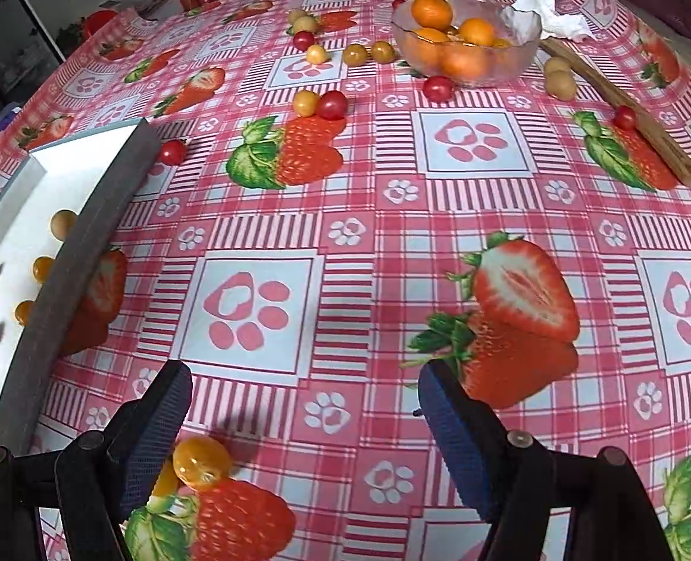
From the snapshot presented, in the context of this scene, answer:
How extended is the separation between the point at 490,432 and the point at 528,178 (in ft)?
0.541

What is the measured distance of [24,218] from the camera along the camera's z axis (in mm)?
265

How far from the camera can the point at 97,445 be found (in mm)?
63

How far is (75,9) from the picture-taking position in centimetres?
136.0

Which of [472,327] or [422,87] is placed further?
[422,87]

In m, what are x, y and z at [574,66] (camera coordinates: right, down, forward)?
(0.213, -0.187, 0.241)

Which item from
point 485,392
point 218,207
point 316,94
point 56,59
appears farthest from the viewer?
point 56,59

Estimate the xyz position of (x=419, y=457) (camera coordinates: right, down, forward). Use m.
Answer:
(0.031, 0.070, 0.133)

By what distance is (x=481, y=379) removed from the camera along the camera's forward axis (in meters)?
0.144

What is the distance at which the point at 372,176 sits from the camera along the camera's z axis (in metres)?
0.209

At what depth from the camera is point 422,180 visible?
0.203 meters

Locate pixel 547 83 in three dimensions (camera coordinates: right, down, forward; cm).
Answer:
(16.2, -14.8, 22.2)

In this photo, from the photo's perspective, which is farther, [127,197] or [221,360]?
[127,197]

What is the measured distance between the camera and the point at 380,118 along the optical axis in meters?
0.237

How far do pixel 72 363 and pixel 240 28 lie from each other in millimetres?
443

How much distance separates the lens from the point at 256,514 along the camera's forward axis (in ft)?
0.420

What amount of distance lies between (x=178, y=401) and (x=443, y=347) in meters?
0.109

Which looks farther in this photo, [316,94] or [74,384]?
[316,94]

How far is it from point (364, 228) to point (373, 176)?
0.038 meters

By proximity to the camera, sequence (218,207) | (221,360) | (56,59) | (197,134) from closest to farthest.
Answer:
1. (221,360)
2. (218,207)
3. (197,134)
4. (56,59)

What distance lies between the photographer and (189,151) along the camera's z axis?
25.8 centimetres

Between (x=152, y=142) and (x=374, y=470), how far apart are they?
27.5 cm

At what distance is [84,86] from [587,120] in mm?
642
